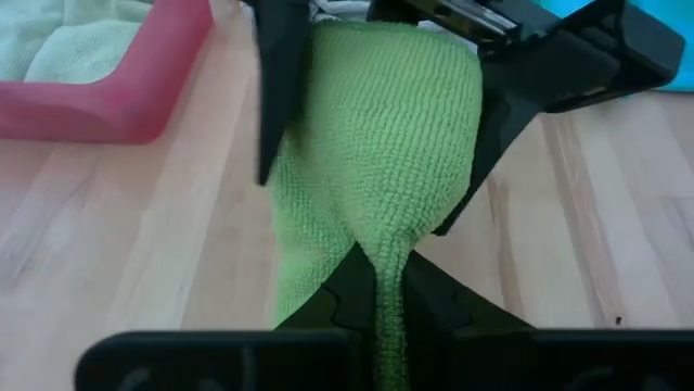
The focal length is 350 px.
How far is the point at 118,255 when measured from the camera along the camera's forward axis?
8.91 inches

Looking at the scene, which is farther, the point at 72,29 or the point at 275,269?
the point at 72,29

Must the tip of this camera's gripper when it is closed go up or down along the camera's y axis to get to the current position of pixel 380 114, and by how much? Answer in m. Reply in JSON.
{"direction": "up", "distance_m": 0.043}

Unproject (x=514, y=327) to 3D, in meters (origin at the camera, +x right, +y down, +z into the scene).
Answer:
(0.027, 0.021, 0.058)

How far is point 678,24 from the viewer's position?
0.28 m

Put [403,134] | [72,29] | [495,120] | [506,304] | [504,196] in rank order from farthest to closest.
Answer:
[72,29] → [504,196] → [506,304] → [495,120] → [403,134]

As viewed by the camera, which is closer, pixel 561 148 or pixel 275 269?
pixel 275 269

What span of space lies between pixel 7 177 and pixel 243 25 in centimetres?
23.0

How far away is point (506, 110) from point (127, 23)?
1.029 ft

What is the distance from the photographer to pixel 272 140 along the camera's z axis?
10.2cm

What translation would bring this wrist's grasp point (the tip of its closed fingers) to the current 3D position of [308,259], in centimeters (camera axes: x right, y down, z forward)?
(-2.4, 0.1, 0.7)

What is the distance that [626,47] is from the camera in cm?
11.3

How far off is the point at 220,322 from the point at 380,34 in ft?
0.58

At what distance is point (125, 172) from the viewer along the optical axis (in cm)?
25.9

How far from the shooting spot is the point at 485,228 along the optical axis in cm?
22.6

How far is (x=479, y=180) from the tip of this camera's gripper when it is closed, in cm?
4.4

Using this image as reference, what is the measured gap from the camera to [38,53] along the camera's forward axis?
0.28 metres

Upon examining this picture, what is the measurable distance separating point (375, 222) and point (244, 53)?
28.6 centimetres

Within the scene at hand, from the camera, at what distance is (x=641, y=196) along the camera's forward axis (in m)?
0.23

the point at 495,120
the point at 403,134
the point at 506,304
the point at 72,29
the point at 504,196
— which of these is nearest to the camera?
the point at 403,134

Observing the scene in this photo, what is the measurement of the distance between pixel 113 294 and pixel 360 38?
211mm

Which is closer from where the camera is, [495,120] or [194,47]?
[495,120]

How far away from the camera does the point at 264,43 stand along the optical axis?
0.10 m

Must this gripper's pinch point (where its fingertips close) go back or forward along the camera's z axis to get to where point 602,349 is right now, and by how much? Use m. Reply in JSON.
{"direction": "back", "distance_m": 0.074}

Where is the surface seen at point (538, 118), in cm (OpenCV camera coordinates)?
(14.6, -6.1, 26.9)

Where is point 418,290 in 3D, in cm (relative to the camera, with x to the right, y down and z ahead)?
(1.5, 2.0, 7.5)

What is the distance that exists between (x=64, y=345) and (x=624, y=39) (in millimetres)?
300
